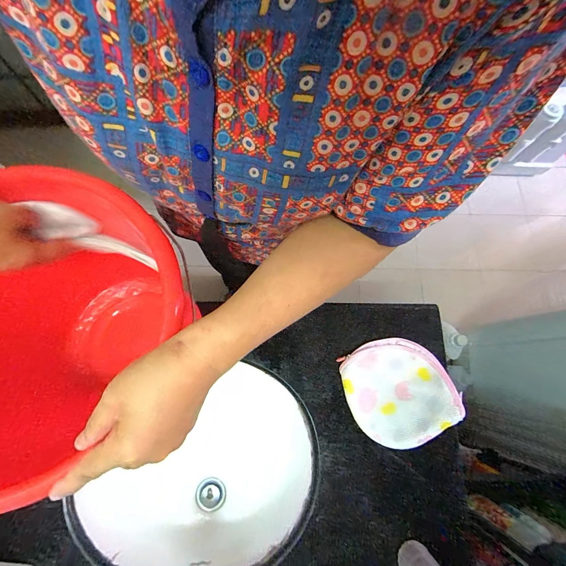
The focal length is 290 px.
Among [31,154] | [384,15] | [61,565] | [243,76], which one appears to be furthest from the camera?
[31,154]

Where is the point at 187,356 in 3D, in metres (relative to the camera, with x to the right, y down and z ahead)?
(-0.075, 0.058, 0.226)

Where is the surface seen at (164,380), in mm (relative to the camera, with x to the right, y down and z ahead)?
(-90, 74, 218)

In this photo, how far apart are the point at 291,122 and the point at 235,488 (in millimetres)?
699

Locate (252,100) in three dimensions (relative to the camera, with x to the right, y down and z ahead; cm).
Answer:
(-1.9, -11.4, 17.8)

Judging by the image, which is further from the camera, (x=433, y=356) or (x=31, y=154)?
(x=31, y=154)

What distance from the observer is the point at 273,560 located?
0.456m

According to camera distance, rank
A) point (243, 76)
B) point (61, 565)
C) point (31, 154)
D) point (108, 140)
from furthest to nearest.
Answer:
point (31, 154), point (61, 565), point (108, 140), point (243, 76)

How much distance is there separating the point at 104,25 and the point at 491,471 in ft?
3.600

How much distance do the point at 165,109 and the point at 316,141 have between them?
0.105m

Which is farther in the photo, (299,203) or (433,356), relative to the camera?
(433,356)

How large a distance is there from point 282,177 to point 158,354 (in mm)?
169

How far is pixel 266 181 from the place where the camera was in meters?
0.226

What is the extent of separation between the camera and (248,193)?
0.787ft

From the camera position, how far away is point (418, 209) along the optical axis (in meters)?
0.242

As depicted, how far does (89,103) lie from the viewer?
7.36 inches

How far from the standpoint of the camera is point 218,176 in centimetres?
23.5

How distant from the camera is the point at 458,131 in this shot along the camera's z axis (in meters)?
0.186

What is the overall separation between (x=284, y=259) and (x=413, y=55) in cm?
17.6

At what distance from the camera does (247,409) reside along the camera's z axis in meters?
0.598

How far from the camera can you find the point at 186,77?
178mm

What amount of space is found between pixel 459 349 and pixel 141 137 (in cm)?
116.8

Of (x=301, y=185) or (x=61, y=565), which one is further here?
(x=61, y=565)
